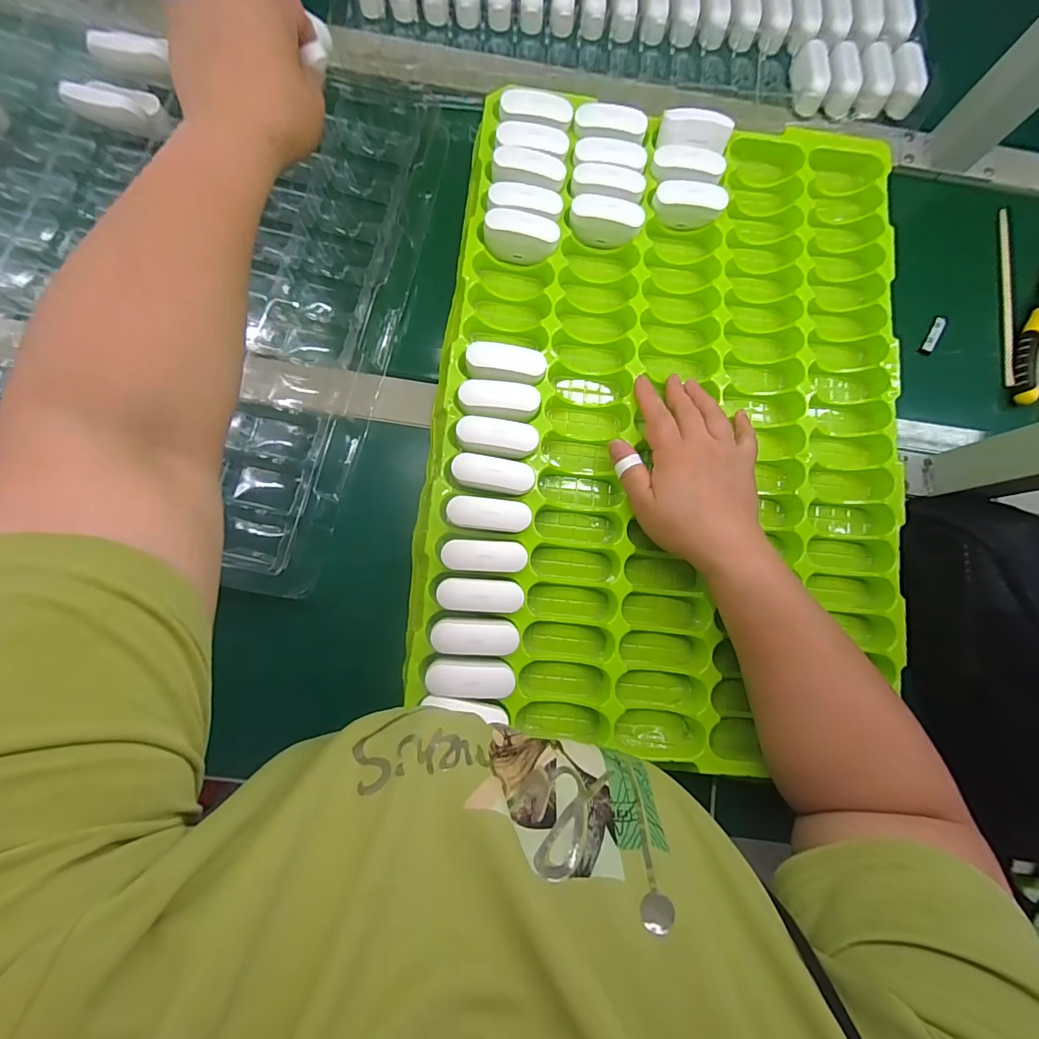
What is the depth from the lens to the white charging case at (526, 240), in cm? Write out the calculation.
Opposite edges: (482, 234), (560, 234)
Physical size across the view ≈ 7.0 cm
Apparent size = 560 - 482 = 78 px
Focal length ≈ 440 px
Depth = focal length * physical size / apparent size = 440 * 7.0 / 78 = 39.5 cm
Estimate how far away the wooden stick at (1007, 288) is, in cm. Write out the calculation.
Opposite edges: (1003, 208), (1010, 390)
Physical size across the view ≈ 18.0 cm
Apparent size = sqrt((1010 - 1003)^2 + (390 - 208)^2) = 182 px
Depth = focal length * physical size / apparent size = 440 * 18.0 / 182 = 43.5 cm
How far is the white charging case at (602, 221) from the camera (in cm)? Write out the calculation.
Opposite edges: (568, 221), (644, 221)
Physical size across the view ≈ 7.0 cm
Apparent size = 644 - 568 = 76 px
Depth = focal length * physical size / apparent size = 440 * 7.0 / 76 = 40.5 cm
